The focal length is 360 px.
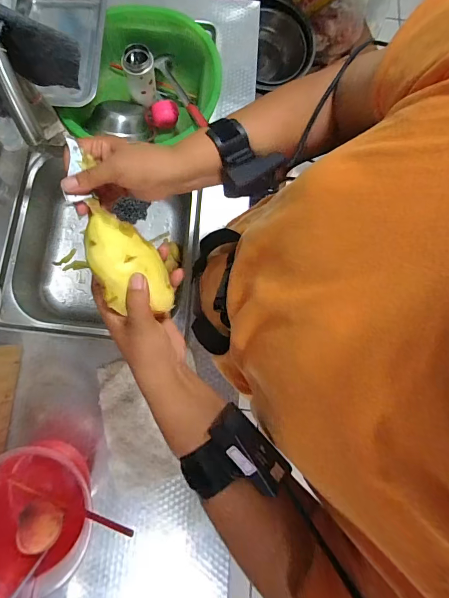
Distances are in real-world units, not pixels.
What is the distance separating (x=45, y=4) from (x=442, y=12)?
77.2cm

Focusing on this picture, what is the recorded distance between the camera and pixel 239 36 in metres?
0.695

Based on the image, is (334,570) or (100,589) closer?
(334,570)

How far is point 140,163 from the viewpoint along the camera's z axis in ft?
1.099

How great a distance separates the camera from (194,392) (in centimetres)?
37.2

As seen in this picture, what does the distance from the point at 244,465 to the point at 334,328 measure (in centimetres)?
14.6

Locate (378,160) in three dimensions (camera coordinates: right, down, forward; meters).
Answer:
(0.102, -0.099, 0.248)

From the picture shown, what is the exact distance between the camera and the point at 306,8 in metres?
1.151

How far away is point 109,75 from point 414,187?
805 mm

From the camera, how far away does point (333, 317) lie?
263 millimetres

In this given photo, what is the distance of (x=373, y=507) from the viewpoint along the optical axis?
0.830ft

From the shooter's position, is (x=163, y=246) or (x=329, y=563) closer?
(x=329, y=563)

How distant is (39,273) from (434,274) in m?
0.743

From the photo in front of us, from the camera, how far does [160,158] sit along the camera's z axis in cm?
34.5

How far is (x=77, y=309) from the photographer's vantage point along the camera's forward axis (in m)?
0.797

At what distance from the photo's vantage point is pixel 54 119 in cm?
56.9

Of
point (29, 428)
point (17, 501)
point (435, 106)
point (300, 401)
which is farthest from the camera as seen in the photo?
point (29, 428)

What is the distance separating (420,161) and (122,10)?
755mm

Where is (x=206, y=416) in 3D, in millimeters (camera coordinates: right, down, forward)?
(-24, 98, 368)

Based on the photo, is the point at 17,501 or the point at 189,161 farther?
the point at 17,501

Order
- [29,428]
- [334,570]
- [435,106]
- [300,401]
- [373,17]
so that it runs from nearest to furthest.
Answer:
[435,106], [300,401], [334,570], [29,428], [373,17]

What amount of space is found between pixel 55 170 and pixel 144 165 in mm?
544

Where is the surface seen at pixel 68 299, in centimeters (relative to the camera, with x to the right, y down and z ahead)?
(-36.6, -1.0, 79.3)
